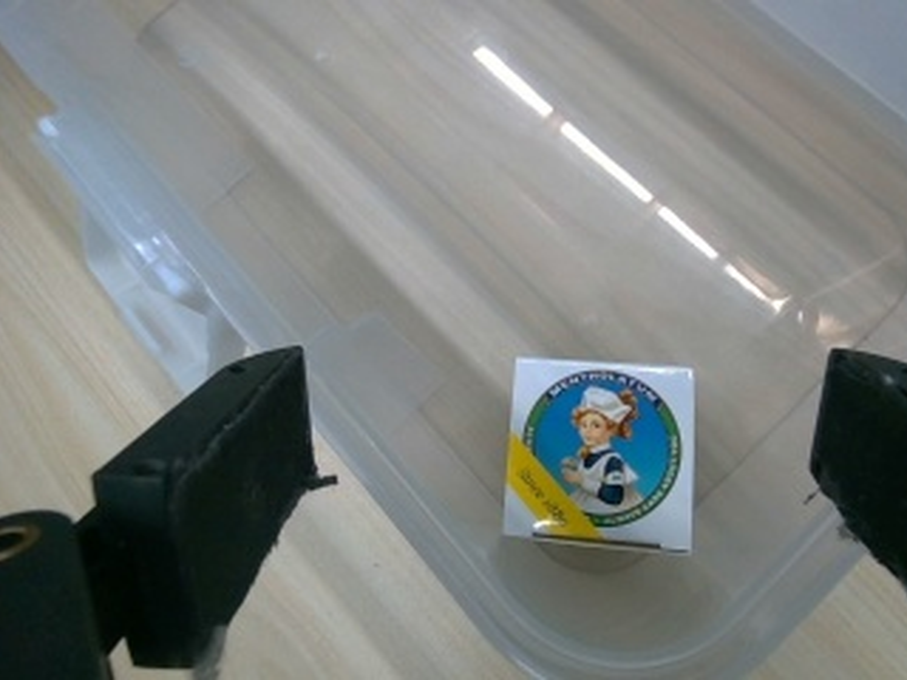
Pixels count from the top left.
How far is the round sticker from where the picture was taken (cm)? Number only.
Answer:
15.0
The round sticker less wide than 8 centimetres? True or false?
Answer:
True
